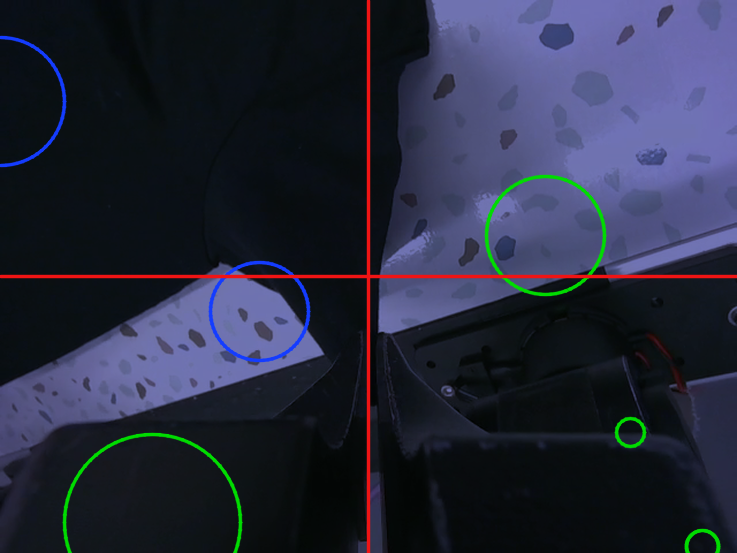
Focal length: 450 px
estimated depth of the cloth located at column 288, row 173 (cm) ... 27.3
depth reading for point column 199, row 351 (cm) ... 39.3
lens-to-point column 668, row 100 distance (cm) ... 21.9
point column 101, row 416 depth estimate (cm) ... 48.3
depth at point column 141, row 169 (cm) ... 32.5
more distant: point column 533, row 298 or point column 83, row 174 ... point column 83, row 174
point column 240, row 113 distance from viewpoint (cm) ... 28.6
